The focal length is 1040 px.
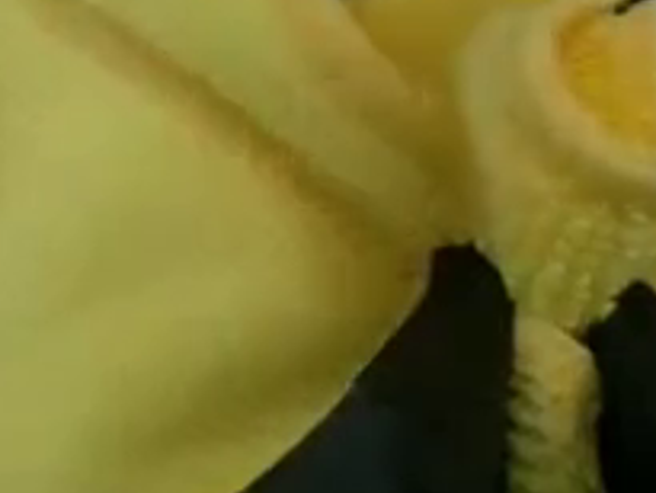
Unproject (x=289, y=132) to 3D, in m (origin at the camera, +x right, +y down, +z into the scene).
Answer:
(-0.004, -0.011, 0.101)

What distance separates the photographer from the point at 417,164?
0.320ft

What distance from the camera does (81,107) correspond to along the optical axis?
0.348 ft

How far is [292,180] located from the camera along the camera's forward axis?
0.102 m

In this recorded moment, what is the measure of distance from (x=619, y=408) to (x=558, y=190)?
1.9cm

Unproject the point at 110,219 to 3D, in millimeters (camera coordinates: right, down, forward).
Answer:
(-21, -3, 104)

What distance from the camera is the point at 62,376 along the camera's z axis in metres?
0.104

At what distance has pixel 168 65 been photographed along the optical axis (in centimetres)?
10.6

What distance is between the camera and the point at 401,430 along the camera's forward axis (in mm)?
68

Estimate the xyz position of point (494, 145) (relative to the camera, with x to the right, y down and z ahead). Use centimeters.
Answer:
(1.4, -0.9, 8.8)

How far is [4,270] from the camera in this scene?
0.354 ft

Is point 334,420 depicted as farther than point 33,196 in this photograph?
No

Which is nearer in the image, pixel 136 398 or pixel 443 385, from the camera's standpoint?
pixel 443 385

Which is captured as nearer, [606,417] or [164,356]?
[606,417]

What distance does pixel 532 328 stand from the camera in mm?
86

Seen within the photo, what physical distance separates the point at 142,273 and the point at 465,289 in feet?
0.102

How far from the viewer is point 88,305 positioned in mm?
104

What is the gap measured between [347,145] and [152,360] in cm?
2.7
